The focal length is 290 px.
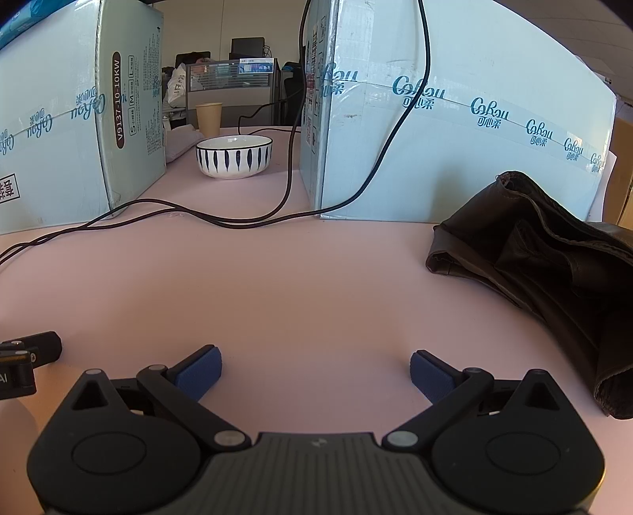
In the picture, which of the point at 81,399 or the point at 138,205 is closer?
the point at 81,399

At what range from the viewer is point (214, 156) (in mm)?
343

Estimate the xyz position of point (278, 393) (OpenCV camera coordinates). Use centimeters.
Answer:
(-2.0, 5.5, 13.8)

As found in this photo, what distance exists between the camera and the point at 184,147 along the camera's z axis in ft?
1.638

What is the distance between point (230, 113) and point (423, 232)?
76.76 inches

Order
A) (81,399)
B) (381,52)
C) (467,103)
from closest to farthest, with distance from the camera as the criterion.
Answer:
(81,399) → (381,52) → (467,103)

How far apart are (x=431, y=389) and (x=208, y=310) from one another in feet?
0.454

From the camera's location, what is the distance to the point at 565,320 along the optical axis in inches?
6.63

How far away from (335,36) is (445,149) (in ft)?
0.496

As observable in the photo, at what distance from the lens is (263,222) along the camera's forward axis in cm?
27.1

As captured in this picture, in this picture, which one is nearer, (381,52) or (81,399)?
(81,399)

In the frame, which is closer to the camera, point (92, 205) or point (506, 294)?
point (506, 294)

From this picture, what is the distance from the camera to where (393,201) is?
0.945 ft

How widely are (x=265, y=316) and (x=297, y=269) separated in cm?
5.4

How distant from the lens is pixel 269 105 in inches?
70.24

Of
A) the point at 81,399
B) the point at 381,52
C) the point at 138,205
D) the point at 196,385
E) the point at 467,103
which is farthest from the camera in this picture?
the point at 138,205

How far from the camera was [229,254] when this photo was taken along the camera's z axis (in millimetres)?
231

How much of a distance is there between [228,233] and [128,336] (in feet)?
0.440

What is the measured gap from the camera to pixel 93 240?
23.7 cm

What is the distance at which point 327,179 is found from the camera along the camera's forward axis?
266mm

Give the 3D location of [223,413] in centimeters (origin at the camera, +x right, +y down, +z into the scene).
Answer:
(-4.5, 6.2, 12.6)

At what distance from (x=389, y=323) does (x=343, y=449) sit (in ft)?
0.447

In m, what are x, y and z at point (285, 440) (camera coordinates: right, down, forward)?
(-0.007, 0.034, 0.057)
